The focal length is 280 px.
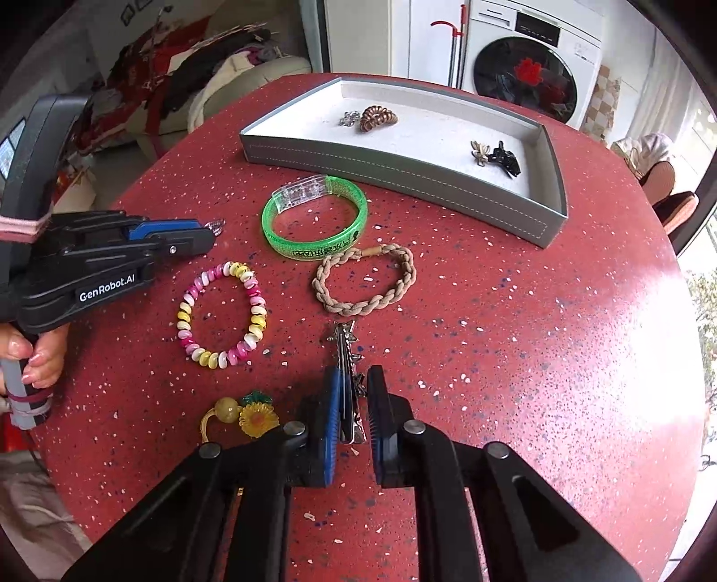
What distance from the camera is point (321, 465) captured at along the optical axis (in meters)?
0.06

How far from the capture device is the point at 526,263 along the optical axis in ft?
0.54

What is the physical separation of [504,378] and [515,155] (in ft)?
0.83

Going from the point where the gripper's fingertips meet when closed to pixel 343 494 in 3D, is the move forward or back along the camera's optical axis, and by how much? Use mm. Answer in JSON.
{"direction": "back", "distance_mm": 22}

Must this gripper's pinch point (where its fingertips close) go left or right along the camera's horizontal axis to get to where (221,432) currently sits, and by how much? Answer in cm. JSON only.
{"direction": "left", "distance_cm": 7.0}

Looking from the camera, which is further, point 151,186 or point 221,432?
point 151,186

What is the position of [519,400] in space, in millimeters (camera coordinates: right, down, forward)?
(91, 51, 122)

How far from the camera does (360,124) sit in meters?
0.25

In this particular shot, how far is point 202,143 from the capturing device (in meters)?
0.29

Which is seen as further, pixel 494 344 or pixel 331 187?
pixel 331 187

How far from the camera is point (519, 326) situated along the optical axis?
14.3 centimetres

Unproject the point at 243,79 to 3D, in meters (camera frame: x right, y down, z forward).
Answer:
(-0.396, -0.833, 0.702)

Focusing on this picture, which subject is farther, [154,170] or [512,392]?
[154,170]

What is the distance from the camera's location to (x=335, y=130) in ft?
0.83

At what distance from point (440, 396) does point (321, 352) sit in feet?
0.22

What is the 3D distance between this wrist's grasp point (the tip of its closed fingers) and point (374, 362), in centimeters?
1.6

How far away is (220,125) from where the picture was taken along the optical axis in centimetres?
32.1

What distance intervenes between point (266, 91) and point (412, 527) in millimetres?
619

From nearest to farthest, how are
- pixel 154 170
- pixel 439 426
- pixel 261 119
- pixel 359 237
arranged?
pixel 439 426 → pixel 359 237 → pixel 261 119 → pixel 154 170

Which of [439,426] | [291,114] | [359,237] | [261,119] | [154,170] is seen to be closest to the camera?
[439,426]

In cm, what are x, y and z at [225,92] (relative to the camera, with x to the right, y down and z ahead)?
(-47.3, -80.2, 72.3)

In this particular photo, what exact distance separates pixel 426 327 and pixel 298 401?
7.9 cm

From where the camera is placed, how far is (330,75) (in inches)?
16.09

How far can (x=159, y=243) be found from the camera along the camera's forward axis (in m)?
0.13

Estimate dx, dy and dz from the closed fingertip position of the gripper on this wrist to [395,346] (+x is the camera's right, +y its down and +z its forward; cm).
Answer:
(2.2, -1.5, 1.4)

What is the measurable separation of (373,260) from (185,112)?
120.2 centimetres

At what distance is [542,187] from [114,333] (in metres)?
0.39
